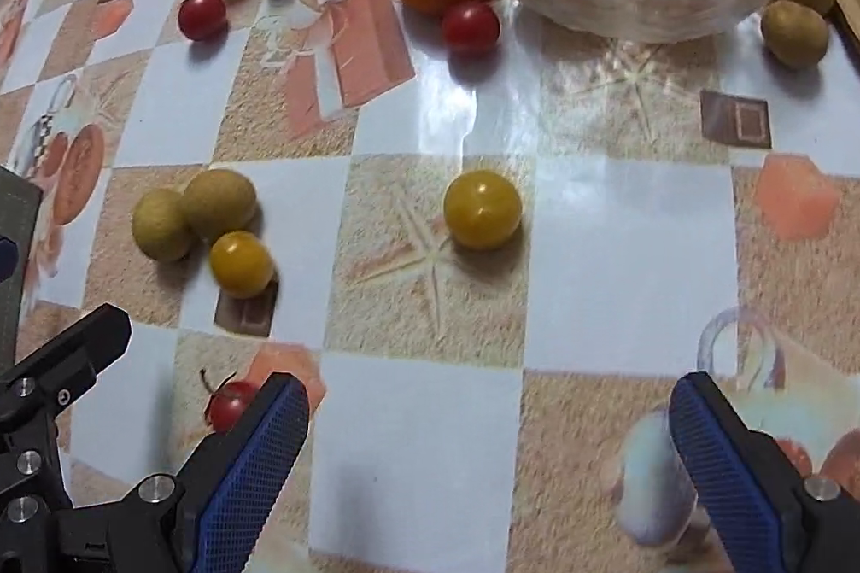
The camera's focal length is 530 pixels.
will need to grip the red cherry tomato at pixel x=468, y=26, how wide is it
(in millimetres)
20 mm

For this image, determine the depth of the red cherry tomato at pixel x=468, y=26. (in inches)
6.5 in

